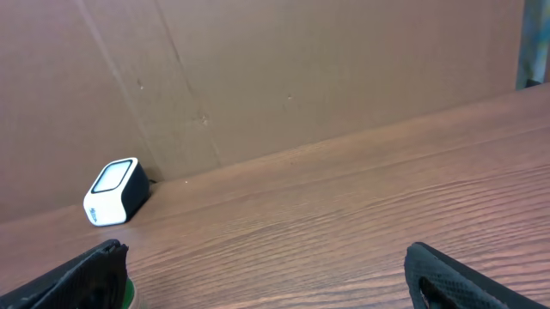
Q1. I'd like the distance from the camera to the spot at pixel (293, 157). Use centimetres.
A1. about 58.8 centimeters

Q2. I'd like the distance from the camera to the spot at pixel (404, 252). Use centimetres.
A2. about 30.1 centimeters

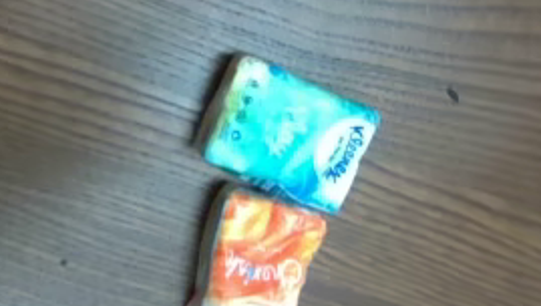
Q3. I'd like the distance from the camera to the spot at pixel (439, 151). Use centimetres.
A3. about 36.1 centimeters

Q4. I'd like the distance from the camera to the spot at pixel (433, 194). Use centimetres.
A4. about 36.4 centimeters

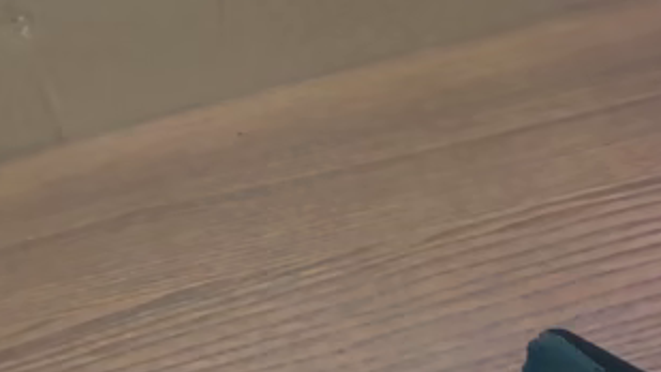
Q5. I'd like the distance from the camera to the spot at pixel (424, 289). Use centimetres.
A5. about 37.7 centimeters

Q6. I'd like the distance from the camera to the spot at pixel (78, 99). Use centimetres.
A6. about 60.2 centimeters

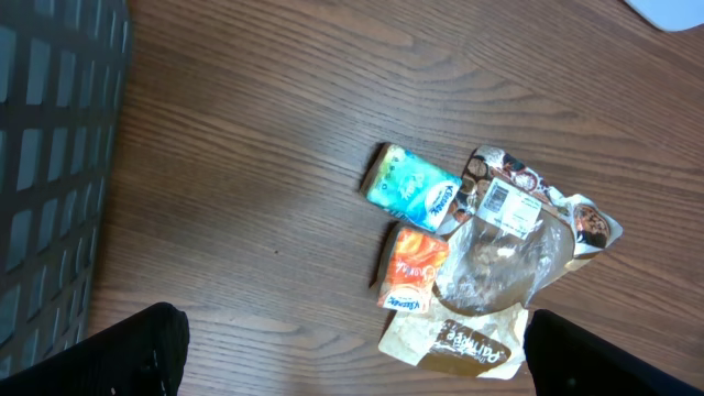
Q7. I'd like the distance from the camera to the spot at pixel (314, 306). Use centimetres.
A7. about 34.0 centimeters

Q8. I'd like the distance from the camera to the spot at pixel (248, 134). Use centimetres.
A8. about 30.0 centimeters

